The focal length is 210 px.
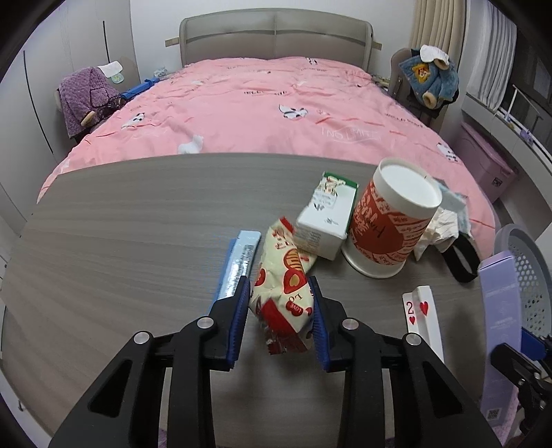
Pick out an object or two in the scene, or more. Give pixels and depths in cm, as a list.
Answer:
- flat pale-blue foil sachet [238, 265]: 16.6 cm
- grey wood-grain worktop [121, 241]: 18.0 cm
- upturned red-and-white paper cup [393, 221]: 12.4 cm
- crinkled cream-and-red snack wrapper [285, 286]: 10.2 cm
- small white-and-green carton [328, 217]: 16.1 cm

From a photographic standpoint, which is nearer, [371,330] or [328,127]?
[371,330]

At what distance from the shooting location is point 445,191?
182 millimetres

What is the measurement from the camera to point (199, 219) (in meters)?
0.198

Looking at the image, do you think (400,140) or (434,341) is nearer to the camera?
(434,341)

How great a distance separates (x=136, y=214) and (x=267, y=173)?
0.521ft

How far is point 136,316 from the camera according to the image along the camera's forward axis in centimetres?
13.8

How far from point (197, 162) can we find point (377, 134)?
0.408 metres

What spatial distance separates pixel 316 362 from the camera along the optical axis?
0.127 metres

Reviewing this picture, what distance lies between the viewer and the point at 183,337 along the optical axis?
0.222 feet

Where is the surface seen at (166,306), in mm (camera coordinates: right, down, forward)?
(-88, 57, 146)

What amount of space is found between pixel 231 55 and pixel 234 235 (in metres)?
2.099

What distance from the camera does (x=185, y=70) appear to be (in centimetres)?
120.1

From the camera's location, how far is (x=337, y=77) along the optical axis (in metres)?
1.002

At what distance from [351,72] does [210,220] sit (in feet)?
5.587

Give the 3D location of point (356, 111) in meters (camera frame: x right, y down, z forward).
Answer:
(0.214, -0.336, 0.476)

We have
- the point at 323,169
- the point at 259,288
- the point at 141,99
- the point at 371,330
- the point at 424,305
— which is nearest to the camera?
the point at 371,330

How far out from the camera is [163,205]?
8.20 inches
